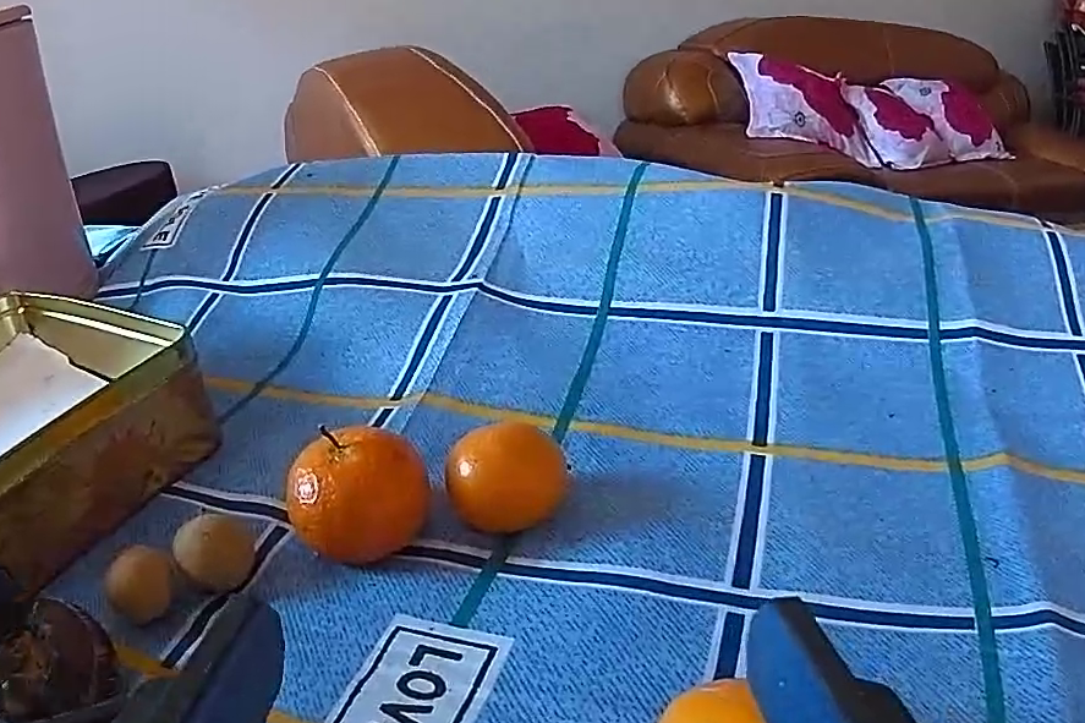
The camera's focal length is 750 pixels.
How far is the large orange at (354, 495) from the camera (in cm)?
24.1
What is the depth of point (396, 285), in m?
0.380
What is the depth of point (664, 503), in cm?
25.3
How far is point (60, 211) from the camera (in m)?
0.442
